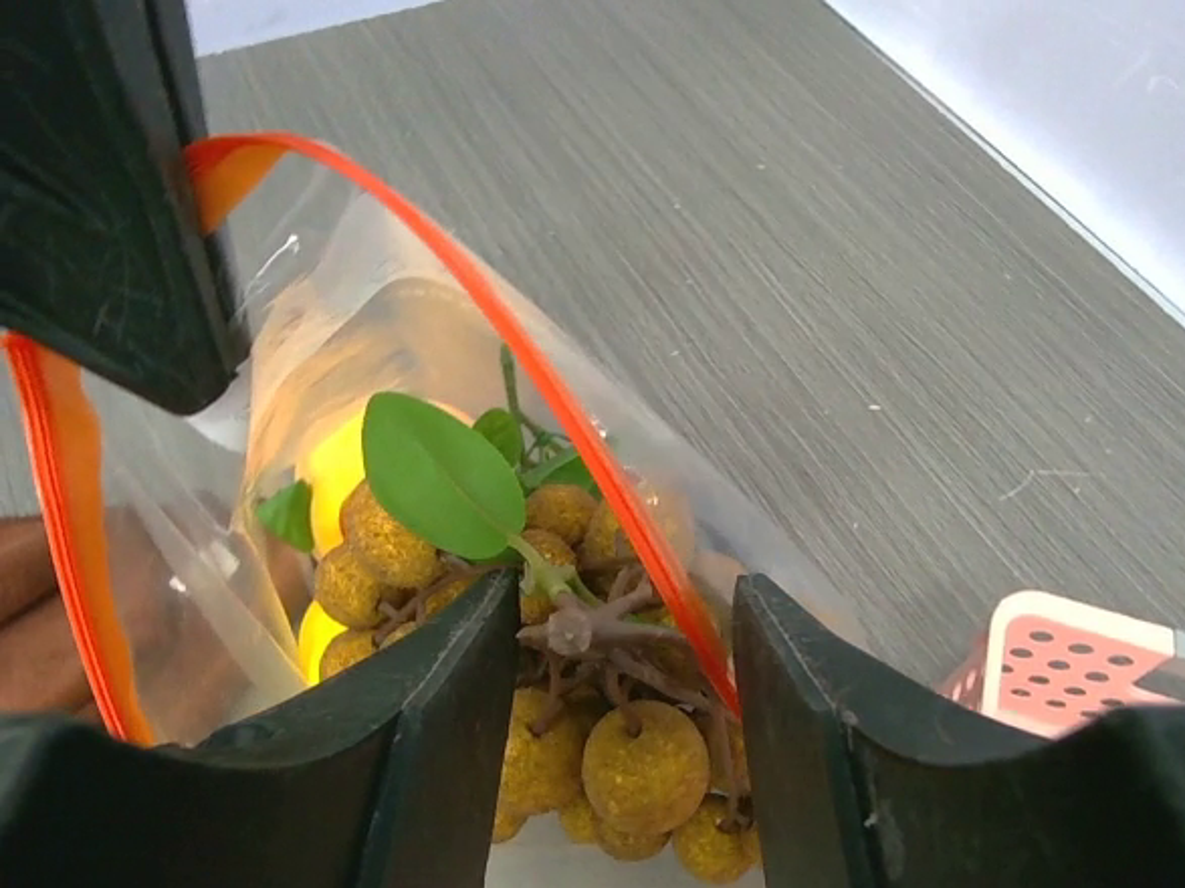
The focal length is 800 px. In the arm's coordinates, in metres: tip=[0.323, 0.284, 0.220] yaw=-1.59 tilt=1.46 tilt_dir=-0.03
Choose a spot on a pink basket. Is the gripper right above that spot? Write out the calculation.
Pink basket: at (1056, 660)
Spot straight below the gripper: (583, 813)
Offset right in the image ≈ 0.178 m
Offset up in the image ≈ 0.045 m
Image right, in the arm's axes = (cos(yaw), sin(yaw)) = (cos(-1.59), sin(-1.59)) = (-0.019, -1.000)
Image up, in the arm's axes = (-sin(yaw), cos(yaw)) = (1.000, -0.019)
Move = offset right × image right + offset up × image up = 0.178 × (-0.019, -1.000) + 0.045 × (1.000, -0.019) = (0.042, -0.179) m
Target = tip + move = (0.323, 0.284) + (0.042, -0.179) = (0.365, 0.105) m
Distance to move = √(0.042² + (-0.179)²) = 0.184 m
Lined up (within 0.02 m)? 0.184 ≥ 0.02, so no
